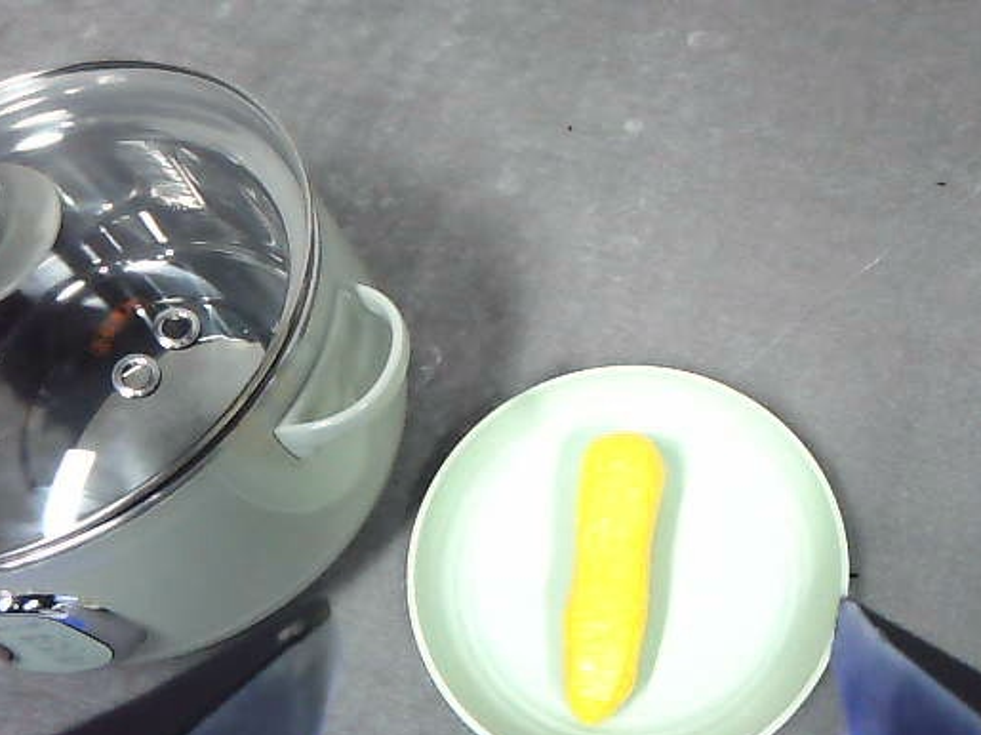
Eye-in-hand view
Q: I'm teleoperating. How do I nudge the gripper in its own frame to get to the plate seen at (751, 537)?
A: Right: 3.1 inches, down: 4.4 inches, forward: 9.8 inches
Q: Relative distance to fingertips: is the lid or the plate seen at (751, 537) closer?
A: The plate
